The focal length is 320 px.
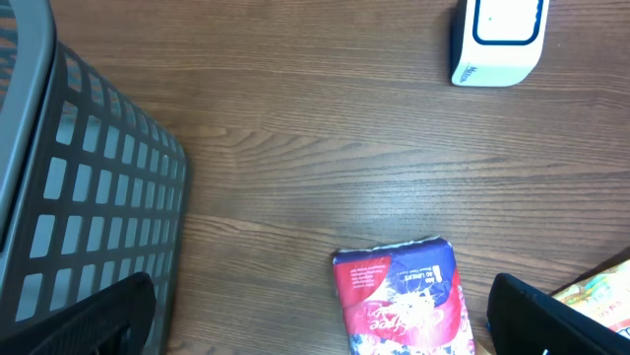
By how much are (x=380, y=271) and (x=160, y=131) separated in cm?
28.2

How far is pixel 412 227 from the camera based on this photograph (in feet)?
1.335

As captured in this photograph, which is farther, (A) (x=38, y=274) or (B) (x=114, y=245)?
(B) (x=114, y=245)

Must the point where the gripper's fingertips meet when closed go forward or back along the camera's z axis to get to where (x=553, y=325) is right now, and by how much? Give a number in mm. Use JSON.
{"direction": "back", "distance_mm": 29}

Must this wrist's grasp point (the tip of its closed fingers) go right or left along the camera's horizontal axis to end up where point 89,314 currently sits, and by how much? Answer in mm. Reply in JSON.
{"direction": "left", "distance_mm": 49}

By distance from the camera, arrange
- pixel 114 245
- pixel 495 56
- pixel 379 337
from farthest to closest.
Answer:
1. pixel 495 56
2. pixel 379 337
3. pixel 114 245

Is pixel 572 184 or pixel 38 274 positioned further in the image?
pixel 572 184

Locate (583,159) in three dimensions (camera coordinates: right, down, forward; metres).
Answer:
(0.340, -0.024, 0.402)

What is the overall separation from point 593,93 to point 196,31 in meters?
0.560

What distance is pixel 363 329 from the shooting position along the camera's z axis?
34.0 centimetres

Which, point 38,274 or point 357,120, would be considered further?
point 357,120

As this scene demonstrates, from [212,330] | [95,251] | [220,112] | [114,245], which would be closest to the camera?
[95,251]

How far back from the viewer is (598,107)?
0.411m

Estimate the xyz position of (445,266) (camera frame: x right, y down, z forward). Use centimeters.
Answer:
(14.1, 9.6, 34.6)

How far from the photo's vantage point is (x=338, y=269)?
357 millimetres

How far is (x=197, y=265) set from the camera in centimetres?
42.4

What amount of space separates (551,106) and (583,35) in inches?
4.37

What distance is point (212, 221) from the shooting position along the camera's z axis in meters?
0.432

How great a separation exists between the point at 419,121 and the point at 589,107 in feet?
0.714

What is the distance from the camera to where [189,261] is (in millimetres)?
426

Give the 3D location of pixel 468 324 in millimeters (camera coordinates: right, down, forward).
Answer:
(161, 156, 337)

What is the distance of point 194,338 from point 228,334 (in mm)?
46

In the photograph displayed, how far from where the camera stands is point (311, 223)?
0.419 meters

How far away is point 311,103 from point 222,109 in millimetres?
127

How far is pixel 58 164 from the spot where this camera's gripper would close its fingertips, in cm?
19.6

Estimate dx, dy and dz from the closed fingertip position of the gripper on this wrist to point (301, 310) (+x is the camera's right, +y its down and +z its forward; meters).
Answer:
(-0.017, 0.133, 0.308)

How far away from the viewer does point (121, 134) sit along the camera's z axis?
26.7 cm
